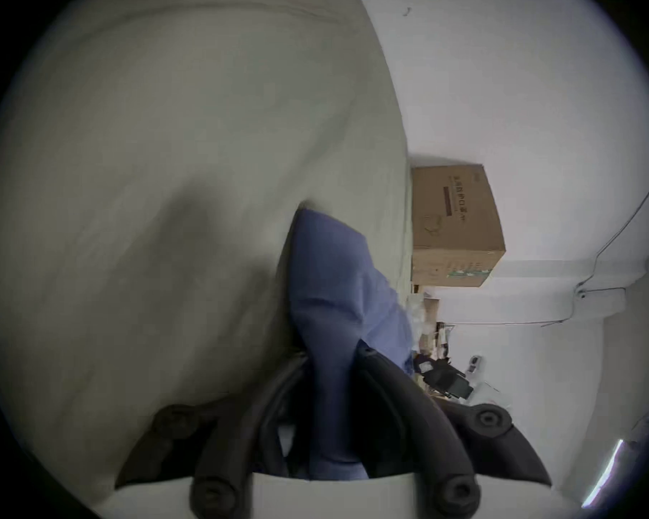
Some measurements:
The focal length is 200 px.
> What is the depth value of the spot at pixel [230, 178]? In meters, please.
0.068 m.
> For this image, determine the depth of the spot at pixel [231, 117]. In meters, please.
0.063 m.
> Which one is closer to the lens, the spot at pixel [228, 166] or the spot at pixel [303, 80], in this image?
The spot at pixel [228, 166].
